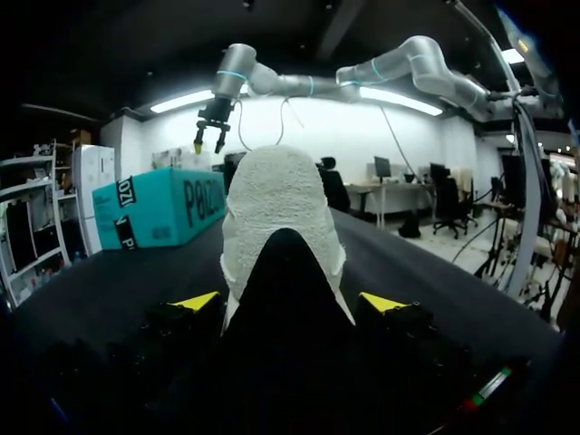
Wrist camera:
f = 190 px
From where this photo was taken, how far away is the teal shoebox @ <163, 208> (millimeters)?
About 312mm.
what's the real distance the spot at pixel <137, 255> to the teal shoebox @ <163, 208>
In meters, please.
About 0.111m.
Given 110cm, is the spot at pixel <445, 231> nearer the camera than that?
No.
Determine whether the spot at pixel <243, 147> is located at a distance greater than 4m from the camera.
No.
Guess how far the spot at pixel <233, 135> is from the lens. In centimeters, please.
About 288.8cm.
